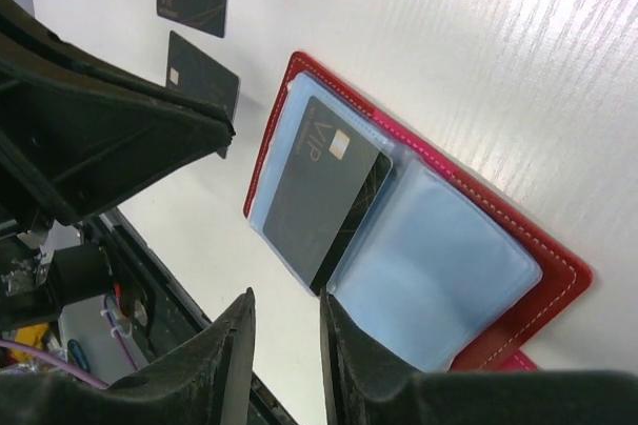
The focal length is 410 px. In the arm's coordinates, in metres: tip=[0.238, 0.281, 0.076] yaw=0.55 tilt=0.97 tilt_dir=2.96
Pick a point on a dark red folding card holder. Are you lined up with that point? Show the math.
Dark red folding card holder: pixel (566, 275)
Where the gripper would land if lowered straight down: (374, 269)
Error right in the picture ≈ 0.072 m
Error up in the picture ≈ 0.014 m
Picture right, in the arm's axes = (cos(yaw), sin(yaw)) = (cos(0.55), sin(0.55)) = (0.853, 0.523)
Picture up, in the arm's axes = (-sin(yaw), cos(yaw)) = (-0.523, 0.853)
Move = error right · picture right + error up · picture up = 0.072 · (0.853, 0.523) + 0.014 · (-0.523, 0.853) = (0.054, 0.050) m
Target = tip + move = (0.238, 0.281) + (0.054, 0.050) = (0.292, 0.331) m
Distance to move = √(0.054² + 0.050²) = 0.074 m
Lined up (within 0.02 m)? 0.074 ≥ 0.02, so no
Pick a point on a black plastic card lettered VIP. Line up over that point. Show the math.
Black plastic card lettered VIP: pixel (201, 12)
Where the gripper would land if lowered straight down: (374, 269)
Error right in the picture ≈ -0.141 m
Error up in the picture ≈ 0.128 m
Picture right, in the arm's axes = (cos(yaw), sin(yaw)) = (cos(0.55), sin(0.55)) = (0.853, 0.523)
Picture up, in the arm's axes = (-sin(yaw), cos(yaw)) = (-0.523, 0.853)
Move = error right · picture right + error up · picture up = -0.141 · (0.853, 0.523) + 0.128 · (-0.523, 0.853) = (-0.187, 0.035) m
Target = tip + move = (0.238, 0.281) + (-0.187, 0.035) = (0.051, 0.316) m
Distance to move = √((-0.187)² + 0.035²) = 0.190 m
Already lined up (within 0.02 m)? 0.190 ≥ 0.02, so no
